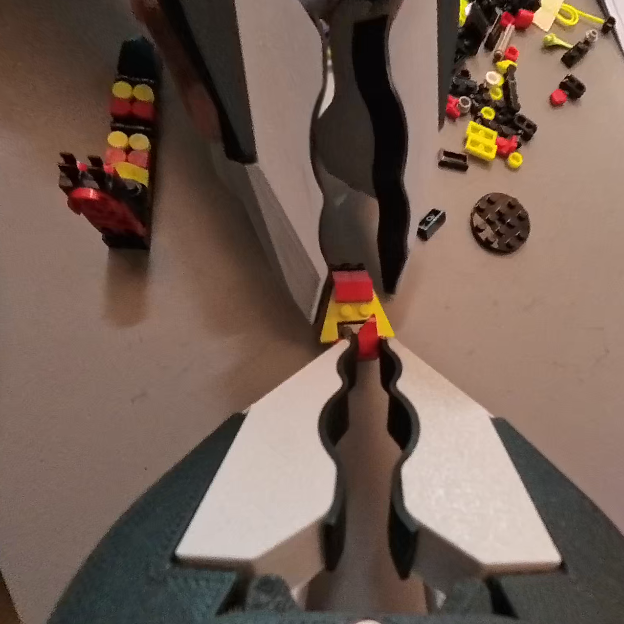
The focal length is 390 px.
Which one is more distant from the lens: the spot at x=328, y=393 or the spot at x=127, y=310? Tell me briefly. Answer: Farther: the spot at x=127, y=310
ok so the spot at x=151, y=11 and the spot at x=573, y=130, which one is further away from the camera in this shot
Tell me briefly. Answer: I think the spot at x=573, y=130.
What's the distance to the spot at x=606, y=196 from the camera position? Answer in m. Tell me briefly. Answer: The camera is 0.210 metres from the spot at x=606, y=196.
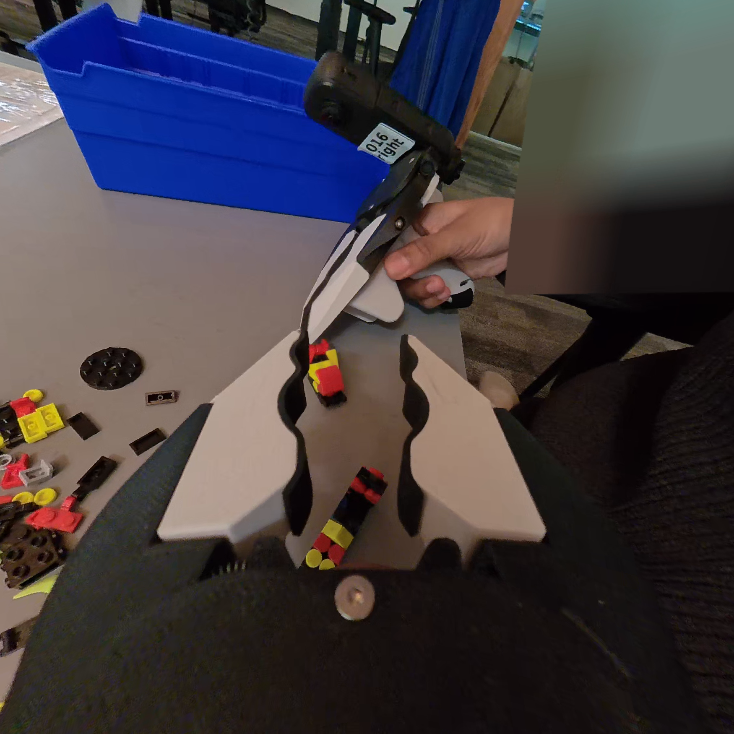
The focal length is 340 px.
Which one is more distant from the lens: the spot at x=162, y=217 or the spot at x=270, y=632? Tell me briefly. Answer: Farther: the spot at x=162, y=217
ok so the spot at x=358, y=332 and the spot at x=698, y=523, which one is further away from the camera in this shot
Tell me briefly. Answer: I think the spot at x=358, y=332.
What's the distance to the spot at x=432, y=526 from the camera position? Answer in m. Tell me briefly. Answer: The camera is 0.072 metres from the spot at x=432, y=526.
